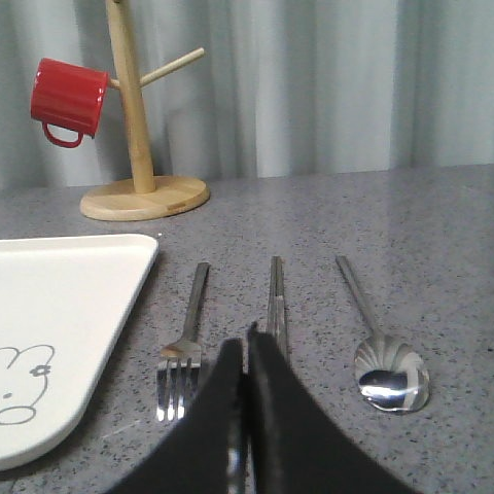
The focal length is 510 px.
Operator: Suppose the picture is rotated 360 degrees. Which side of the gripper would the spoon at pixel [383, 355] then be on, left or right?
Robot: Right
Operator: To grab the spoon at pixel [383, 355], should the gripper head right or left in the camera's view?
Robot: Right
